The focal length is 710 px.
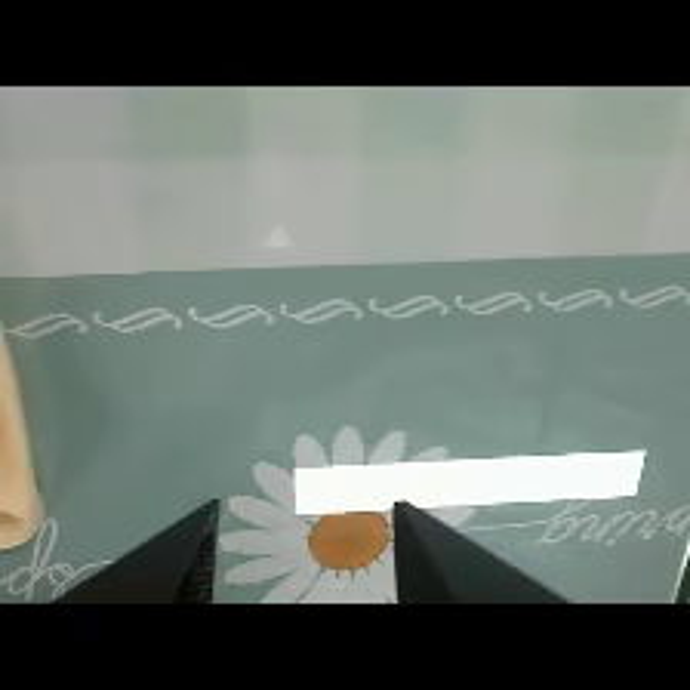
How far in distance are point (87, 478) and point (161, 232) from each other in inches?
4.44

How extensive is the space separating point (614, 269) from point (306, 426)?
0.142m

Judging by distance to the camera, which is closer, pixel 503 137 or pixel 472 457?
pixel 503 137

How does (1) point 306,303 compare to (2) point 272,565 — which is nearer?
(1) point 306,303

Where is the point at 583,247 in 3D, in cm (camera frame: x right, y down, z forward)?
(11.3, -5.4, 28.2)

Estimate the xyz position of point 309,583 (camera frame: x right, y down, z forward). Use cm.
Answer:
(0.5, 9.7, 34.5)

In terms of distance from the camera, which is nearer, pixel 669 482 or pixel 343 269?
pixel 343 269

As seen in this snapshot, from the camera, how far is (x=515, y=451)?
32.1cm

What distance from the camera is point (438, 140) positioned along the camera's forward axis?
258 mm

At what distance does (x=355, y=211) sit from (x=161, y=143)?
0.244 feet

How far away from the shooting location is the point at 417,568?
0.555 feet

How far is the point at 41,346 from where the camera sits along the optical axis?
275 mm

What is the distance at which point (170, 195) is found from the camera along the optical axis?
25.6 cm

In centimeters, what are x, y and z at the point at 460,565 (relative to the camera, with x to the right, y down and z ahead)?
(3.4, 3.8, 14.9)

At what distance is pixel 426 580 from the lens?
6.39 inches

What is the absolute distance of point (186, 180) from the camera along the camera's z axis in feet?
0.836

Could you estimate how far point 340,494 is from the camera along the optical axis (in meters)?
0.322

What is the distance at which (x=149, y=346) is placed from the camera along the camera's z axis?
280 millimetres

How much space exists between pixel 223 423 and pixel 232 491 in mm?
35

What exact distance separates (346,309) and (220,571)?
5.61 inches

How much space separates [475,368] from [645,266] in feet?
0.258
